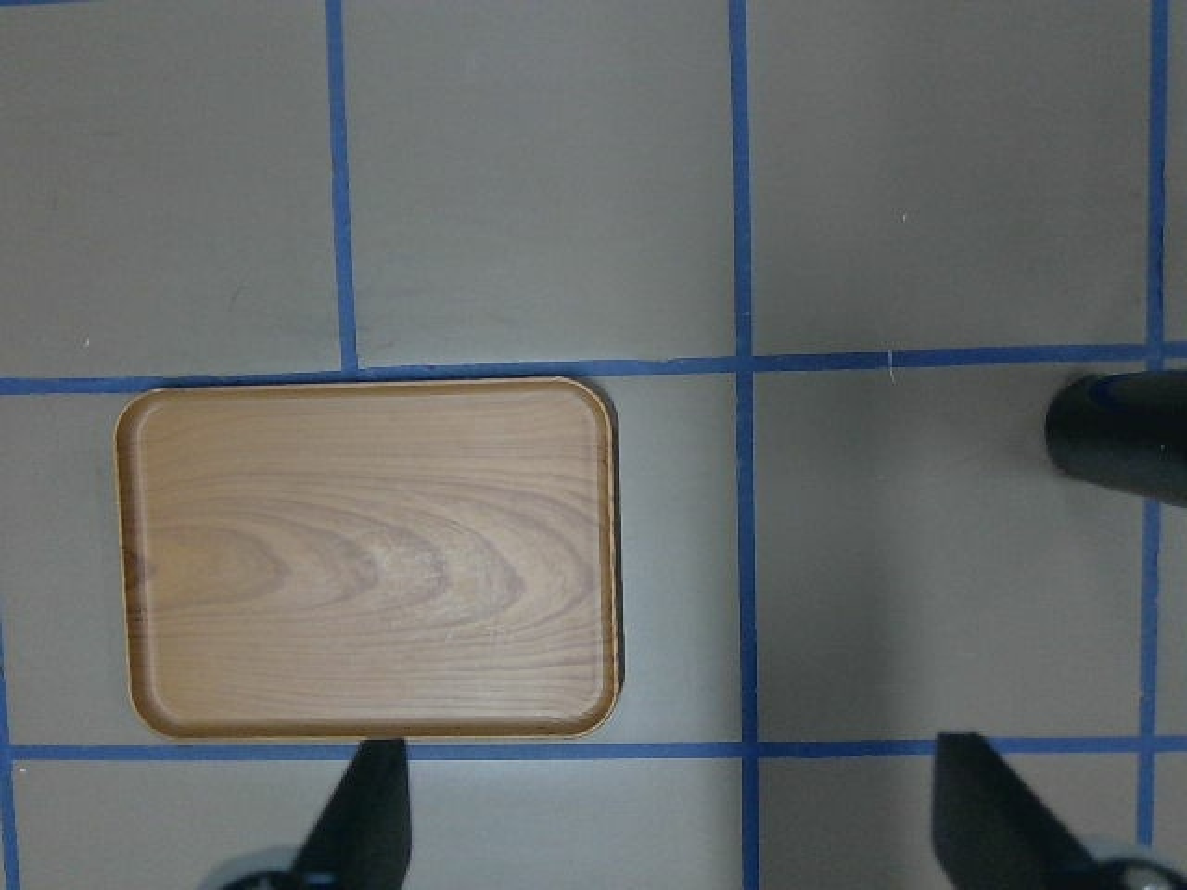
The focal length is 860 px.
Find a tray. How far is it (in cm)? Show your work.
Position in the image: (360, 560)
Endpoints: (124, 568), (614, 555)
Size in the image = sqrt((614 - 124)**2 + (568 - 555)**2) = 490 px
Actual size ~ 31.2 cm
Distance = focal length * actual size / size in the image = 860 * 31.2 / 490 = 54.8 cm
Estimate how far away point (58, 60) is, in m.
0.529
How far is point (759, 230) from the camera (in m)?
0.515
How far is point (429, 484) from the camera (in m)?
0.534
